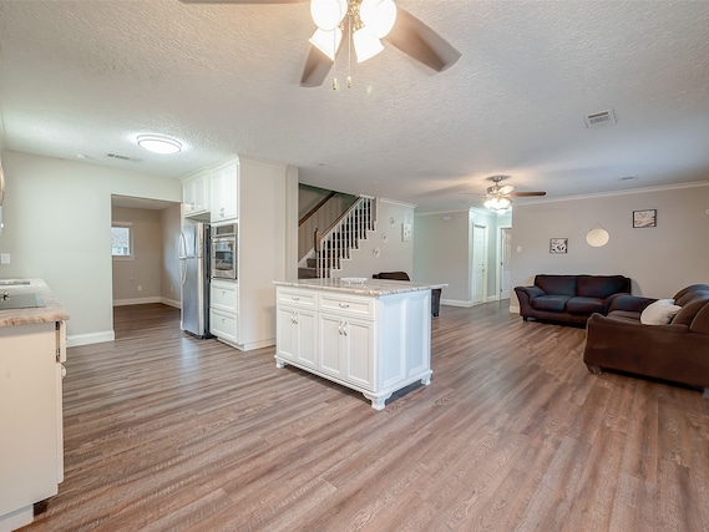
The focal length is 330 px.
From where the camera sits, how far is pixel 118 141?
343 cm

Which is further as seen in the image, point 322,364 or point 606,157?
point 606,157

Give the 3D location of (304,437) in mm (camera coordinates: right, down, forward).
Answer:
(-330, 1134, 2198)

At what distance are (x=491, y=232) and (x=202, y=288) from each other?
24.3 feet

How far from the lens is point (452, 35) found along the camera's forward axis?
183 cm

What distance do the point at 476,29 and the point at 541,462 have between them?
2.45 meters

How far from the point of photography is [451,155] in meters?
3.91

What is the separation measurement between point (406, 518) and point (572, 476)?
1.00 meters

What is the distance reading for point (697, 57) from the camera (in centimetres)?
202

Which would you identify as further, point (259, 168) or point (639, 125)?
point (259, 168)

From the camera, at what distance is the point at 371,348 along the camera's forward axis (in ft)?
8.65

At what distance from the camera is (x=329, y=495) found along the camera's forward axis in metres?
1.68

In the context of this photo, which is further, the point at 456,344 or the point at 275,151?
the point at 456,344

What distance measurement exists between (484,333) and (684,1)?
4.33 metres

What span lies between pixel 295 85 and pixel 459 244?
646 centimetres

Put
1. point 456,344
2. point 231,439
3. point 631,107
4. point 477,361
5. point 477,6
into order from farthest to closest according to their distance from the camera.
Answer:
point 456,344, point 477,361, point 631,107, point 231,439, point 477,6

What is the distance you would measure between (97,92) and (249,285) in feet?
7.88

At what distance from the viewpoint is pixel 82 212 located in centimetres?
429

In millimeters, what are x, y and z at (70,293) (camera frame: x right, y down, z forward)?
(-3656, 352, 4234)

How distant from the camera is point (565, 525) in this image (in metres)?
1.52

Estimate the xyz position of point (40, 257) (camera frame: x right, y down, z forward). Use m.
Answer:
(-3.85, -0.11, 4.03)

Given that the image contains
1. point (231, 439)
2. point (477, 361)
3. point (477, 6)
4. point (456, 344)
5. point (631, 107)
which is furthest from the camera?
point (456, 344)

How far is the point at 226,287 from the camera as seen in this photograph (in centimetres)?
436
